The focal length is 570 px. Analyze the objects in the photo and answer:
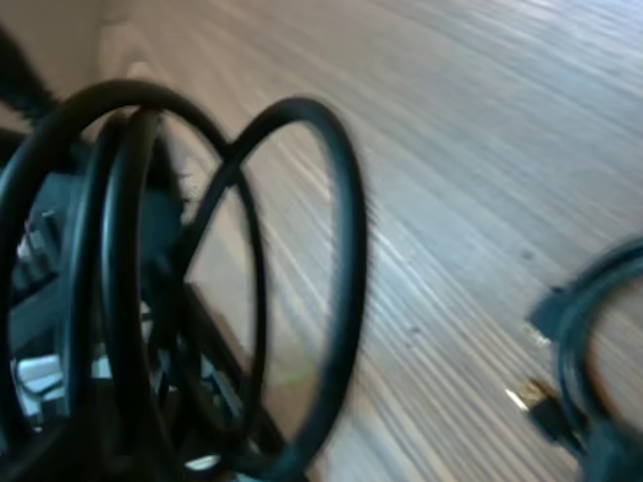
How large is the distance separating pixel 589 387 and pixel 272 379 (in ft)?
0.940

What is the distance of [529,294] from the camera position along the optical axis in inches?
10.53

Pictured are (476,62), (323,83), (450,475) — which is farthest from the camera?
(323,83)

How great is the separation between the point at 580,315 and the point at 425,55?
6.27 inches

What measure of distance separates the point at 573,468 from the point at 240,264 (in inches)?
12.67

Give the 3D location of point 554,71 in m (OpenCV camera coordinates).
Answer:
(0.103, -0.075, 0.247)

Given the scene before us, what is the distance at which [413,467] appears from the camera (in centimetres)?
34.5

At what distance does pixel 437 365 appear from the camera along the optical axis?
0.321 metres

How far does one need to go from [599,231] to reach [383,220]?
0.138 metres

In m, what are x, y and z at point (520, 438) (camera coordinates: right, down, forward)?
(0.099, 0.098, 0.279)

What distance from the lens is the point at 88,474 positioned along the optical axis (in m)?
0.092

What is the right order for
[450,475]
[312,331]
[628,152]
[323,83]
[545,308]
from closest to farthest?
[628,152], [545,308], [450,475], [323,83], [312,331]

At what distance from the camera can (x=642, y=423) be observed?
22.8 centimetres

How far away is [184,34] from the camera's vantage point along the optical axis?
562 millimetres

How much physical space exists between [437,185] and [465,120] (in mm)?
39

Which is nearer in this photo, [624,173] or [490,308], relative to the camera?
[624,173]

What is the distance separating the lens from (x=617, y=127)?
0.226m

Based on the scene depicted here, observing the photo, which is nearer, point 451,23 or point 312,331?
point 451,23

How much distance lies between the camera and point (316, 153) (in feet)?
1.307

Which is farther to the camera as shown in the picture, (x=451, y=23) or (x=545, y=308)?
(x=451, y=23)

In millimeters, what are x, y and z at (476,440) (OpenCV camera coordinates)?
(83, 107, 302)

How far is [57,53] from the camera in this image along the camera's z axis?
2.592 ft

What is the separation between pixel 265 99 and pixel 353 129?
113mm
